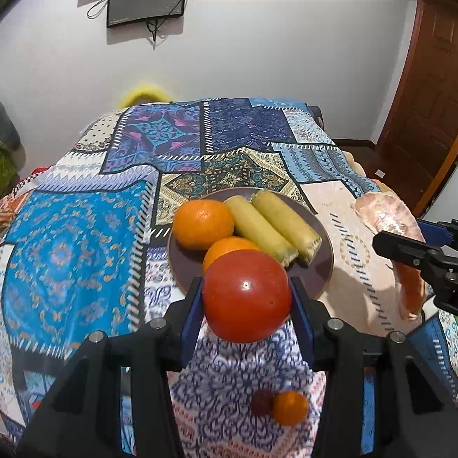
Could you tell me the width of the red tomato at (246, 290)?
[A] 0.021 m
[B] 0.030 m
[C] 0.042 m
[D] 0.060 m
[C] 0.042 m

What's the distance to the brown plate at (185, 263) from the camera position?
[A] 0.230 m
[B] 0.458 m
[C] 1.817 m
[D] 0.913 m
[A] 0.230 m

Work out which of the red tomato at (246, 290) and the patchwork cloth at (80, 261) is closer to the camera.
[A] the red tomato
[B] the patchwork cloth
[A] the red tomato

I'd like to know the distance between the brown plate at (185, 263) and the patchwork cloth at (80, 261).
[A] 0.137 m
[B] 0.067 m
[A] 0.137 m

